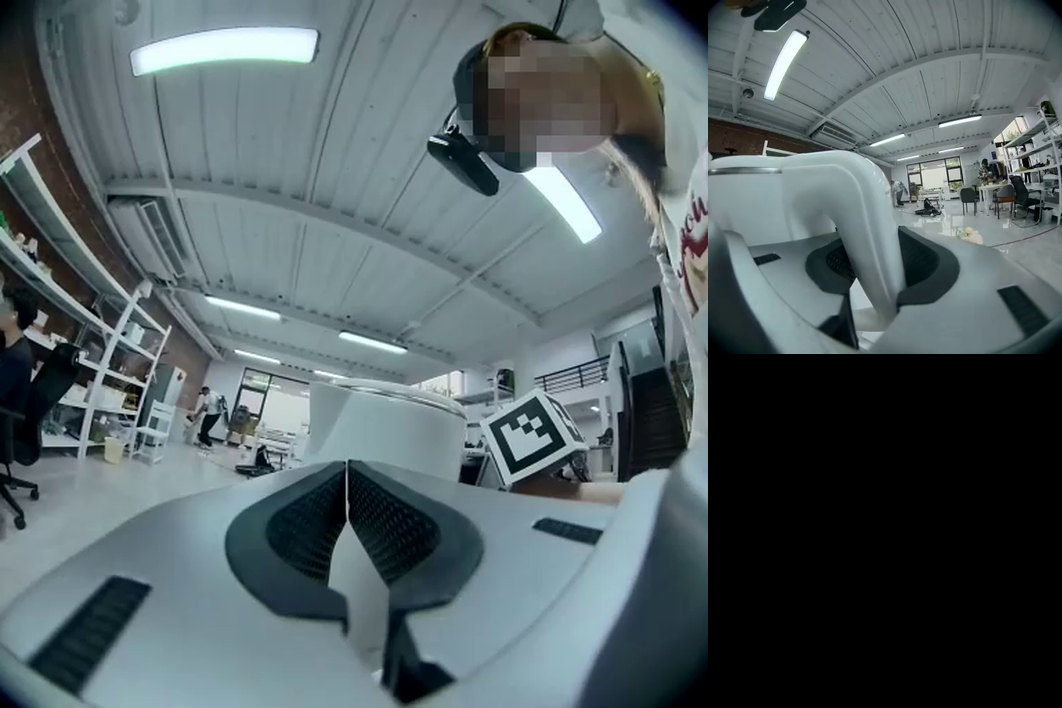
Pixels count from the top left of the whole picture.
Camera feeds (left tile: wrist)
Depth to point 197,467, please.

approx. 2566 millimeters

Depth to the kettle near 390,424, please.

approx. 138 millimeters

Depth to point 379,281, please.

approx. 2624 millimeters

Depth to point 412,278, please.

approx. 2486 millimeters

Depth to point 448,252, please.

approx. 2013 millimeters

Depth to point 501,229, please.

approx. 1620 millimeters

